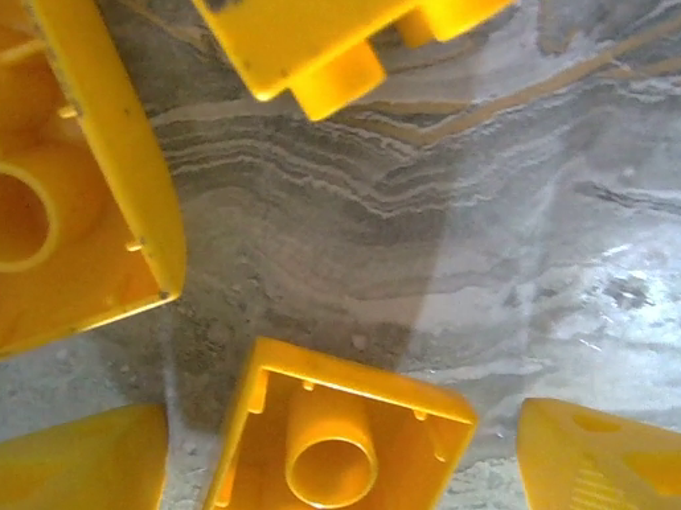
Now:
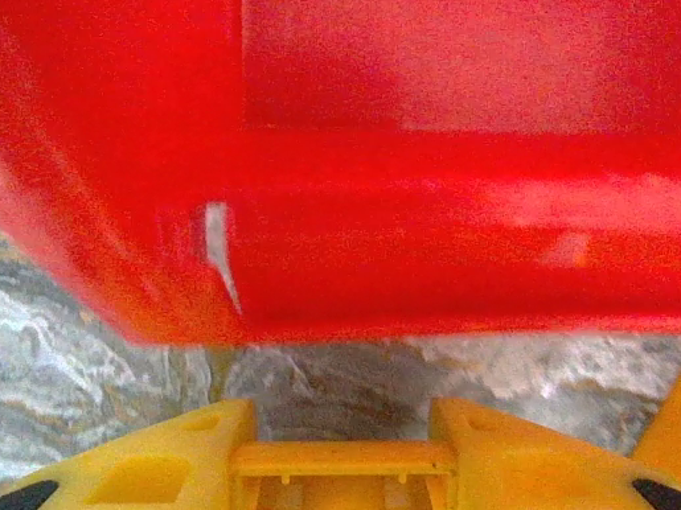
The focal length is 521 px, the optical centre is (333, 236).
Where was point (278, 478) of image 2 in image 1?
moved
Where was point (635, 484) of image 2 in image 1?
on the gripper
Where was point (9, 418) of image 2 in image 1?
out of view
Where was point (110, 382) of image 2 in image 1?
out of view
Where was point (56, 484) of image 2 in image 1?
on the gripper
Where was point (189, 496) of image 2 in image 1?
on the gripper
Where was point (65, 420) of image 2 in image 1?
out of view
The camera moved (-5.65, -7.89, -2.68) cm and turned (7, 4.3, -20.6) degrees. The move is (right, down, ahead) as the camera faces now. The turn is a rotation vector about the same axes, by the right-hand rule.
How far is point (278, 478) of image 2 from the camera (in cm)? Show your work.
Same point in image 1: it moved, so can't triangulate
Depth by eye ≈ 8.2 cm
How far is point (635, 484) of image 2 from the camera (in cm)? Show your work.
Same point in image 1: it moves with the camera, so can't triangulate
Depth by eye ≈ 6.1 cm
